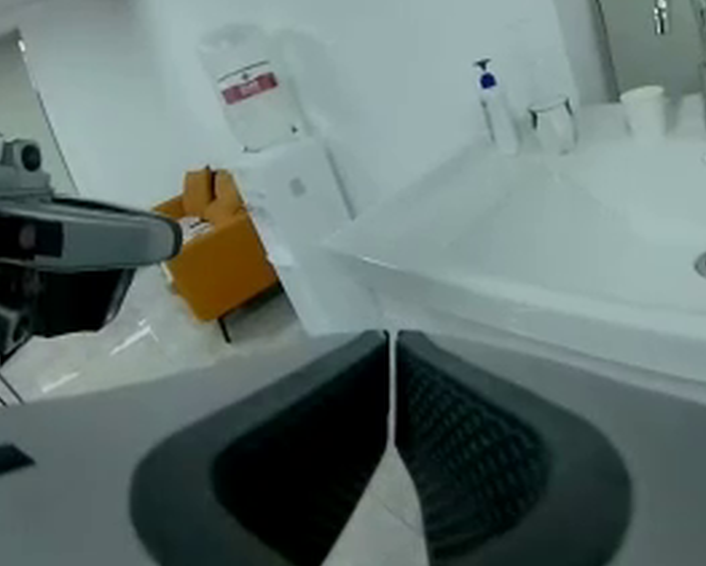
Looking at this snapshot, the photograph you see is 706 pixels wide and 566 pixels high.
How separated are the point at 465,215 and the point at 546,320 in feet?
0.927

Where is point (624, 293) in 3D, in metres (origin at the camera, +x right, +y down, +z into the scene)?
(0.373, 0.037, 0.514)

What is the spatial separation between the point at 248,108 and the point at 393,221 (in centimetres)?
93.4

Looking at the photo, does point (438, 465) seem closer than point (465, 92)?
Yes

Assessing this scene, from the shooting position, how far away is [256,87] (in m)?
1.283

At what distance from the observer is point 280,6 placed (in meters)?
1.208

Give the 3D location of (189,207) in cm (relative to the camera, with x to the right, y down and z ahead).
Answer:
(-125.8, -51.9, 301.6)

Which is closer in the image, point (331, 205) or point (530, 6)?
point (530, 6)

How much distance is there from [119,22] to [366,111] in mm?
3450

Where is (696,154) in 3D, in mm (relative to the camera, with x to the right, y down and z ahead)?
(510, -153, 461)

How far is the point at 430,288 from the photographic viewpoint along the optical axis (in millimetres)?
492

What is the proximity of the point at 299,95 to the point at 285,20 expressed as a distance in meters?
0.292

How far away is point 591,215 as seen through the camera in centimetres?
61.8

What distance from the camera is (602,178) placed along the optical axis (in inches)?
23.55

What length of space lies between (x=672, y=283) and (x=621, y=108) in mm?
338

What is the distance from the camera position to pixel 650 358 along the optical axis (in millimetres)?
296

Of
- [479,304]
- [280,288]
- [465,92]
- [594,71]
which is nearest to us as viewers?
[479,304]

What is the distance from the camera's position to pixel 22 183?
0.220 m

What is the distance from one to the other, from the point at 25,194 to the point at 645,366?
470 mm

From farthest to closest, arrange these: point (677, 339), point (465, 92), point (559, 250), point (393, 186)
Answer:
point (393, 186), point (465, 92), point (559, 250), point (677, 339)

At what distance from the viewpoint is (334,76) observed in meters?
1.199

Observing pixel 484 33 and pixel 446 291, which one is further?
pixel 484 33

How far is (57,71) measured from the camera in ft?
9.482
